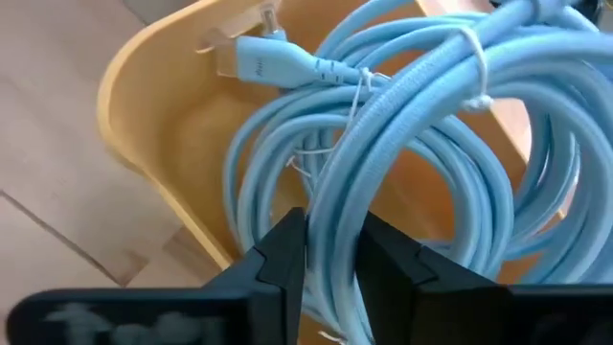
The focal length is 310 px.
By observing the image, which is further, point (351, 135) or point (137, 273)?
point (137, 273)

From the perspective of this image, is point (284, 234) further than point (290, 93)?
No

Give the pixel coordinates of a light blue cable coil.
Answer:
(412, 114)

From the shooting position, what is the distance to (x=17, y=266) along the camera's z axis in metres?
0.148

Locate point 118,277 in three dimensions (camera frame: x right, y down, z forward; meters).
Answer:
(-0.097, 0.055, 0.161)

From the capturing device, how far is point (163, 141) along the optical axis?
15.8 cm

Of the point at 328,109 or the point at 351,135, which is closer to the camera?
the point at 351,135

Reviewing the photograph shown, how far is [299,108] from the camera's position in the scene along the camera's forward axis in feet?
0.442

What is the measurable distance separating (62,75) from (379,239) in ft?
0.602

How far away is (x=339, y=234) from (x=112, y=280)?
13.6 centimetres

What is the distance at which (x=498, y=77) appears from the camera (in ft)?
0.284

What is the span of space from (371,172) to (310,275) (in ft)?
0.125

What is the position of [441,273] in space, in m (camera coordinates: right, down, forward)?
(0.029, 0.021, 0.065)

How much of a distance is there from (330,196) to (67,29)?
0.590 ft

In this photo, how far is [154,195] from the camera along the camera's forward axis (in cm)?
17.2

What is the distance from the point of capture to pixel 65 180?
0.522 feet

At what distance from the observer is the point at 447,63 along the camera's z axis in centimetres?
8.4

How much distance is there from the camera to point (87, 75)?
0.169 metres
